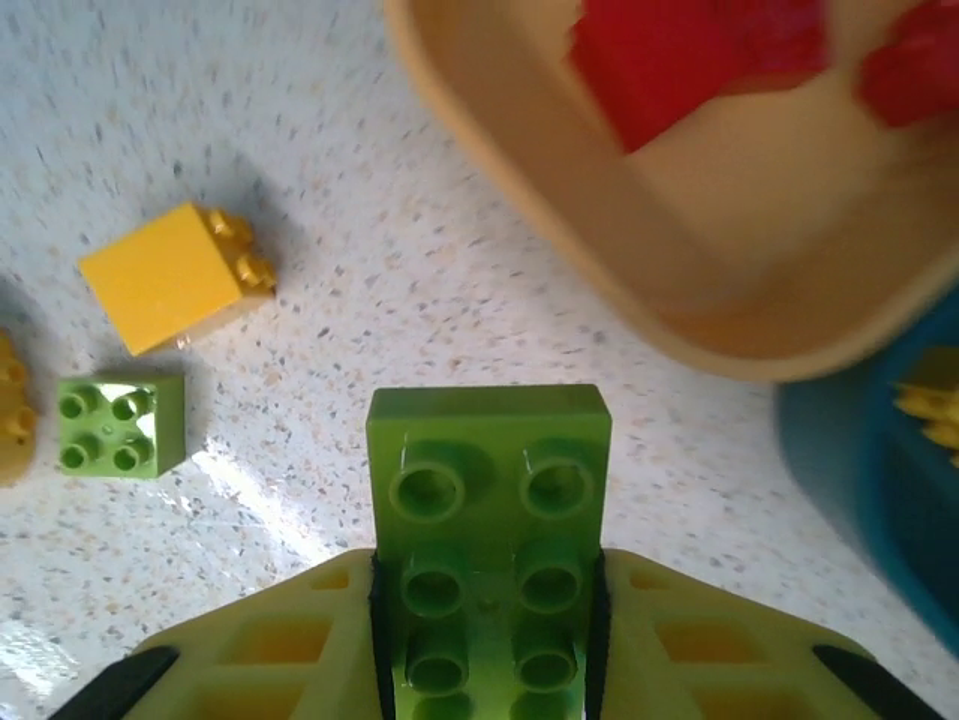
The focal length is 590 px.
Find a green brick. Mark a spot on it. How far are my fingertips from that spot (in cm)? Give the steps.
Where the fingertips would meet: pixel (490, 584), depth ~ 9.3 cm
Green brick: pixel (122, 420), depth ~ 18.2 cm
Ahead = object depth - fingertip depth = 18.2 - 9.3 = 8.9 cm
Right of the fingertips ~ -11.4 cm
Down from the fingertips ~ -1.7 cm
Distance = sqrt(ahead**2 + right**2 + down**2) = sqrt(8.9**2 + (-11.4)**2 + (-1.7)**2) = 14.6 cm
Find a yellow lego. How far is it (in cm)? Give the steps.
Position in the image: (182, 276)
Edge pixels: (108, 315), (252, 237)
Size in the image = sqrt((252 - 108)**2 + (315 - 237)**2) = 164 px
True size ~ 4.8 cm
Depth = focal length * true size / size in the image = 590 * 4.8 / 164 = 17.3 cm
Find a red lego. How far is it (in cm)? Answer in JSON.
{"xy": [654, 59], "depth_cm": 16.5}
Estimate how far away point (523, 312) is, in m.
0.207
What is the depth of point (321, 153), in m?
0.198
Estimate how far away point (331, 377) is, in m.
0.207
